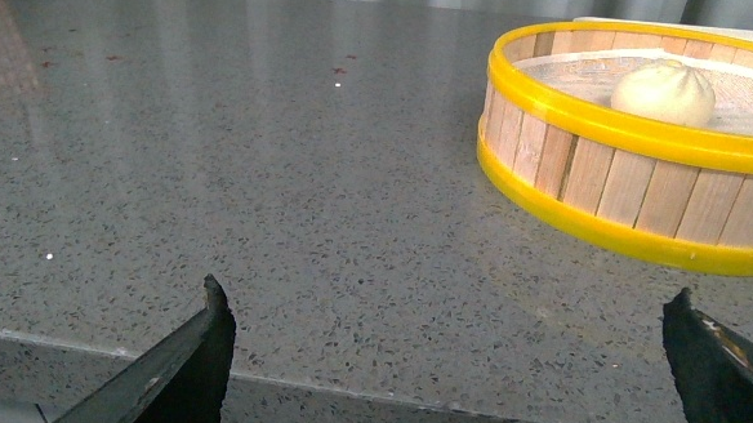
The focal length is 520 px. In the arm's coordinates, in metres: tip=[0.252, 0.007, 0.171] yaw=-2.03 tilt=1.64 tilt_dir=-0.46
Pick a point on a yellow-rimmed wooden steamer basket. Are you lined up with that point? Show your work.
Yellow-rimmed wooden steamer basket: pixel (631, 183)
Going straight down, the gripper lands: below the image
Offset right in the image ≈ 0.097 m
Offset up in the image ≈ 0.131 m
Image right, in the arm's axes = (cos(yaw), sin(yaw)) = (cos(-2.03), sin(-2.03)) = (-0.443, -0.896)
Image up, in the arm's axes = (-sin(yaw), cos(yaw)) = (0.896, -0.443)
Move = offset right × image right + offset up × image up = 0.097 × (-0.443, -0.896) + 0.131 × (0.896, -0.443) = (0.074, -0.145) m
New position = tip + move = (0.252, 0.007) + (0.074, -0.145) = (0.326, -0.138) m
Length of the move = √(0.074² + (-0.145)²) = 0.163 m
Lined up (within 0.02 m)? 0.163 ≥ 0.02, so no
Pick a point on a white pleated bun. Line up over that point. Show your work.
White pleated bun: pixel (664, 90)
Going straight down, the gripper lands: below the image
Offset right in the image ≈ 0.145 m
Offset up in the image ≈ 0.214 m
Image right, in the arm's axes = (cos(yaw), sin(yaw)) = (cos(-2.03), sin(-2.03)) = (-0.443, -0.896)
Image up, in the arm's axes = (-sin(yaw), cos(yaw)) = (0.896, -0.443)
Move = offset right × image right + offset up × image up = 0.145 × (-0.443, -0.896) + 0.214 × (0.896, -0.443) = (0.128, -0.225) m
New position = tip + move = (0.252, 0.007) + (0.128, -0.225) = (0.380, -0.218) m
Length of the move = √(0.128² + (-0.225)²) = 0.259 m
Lined up to begin with (within 0.02 m)? 0.259 ≥ 0.02, so no
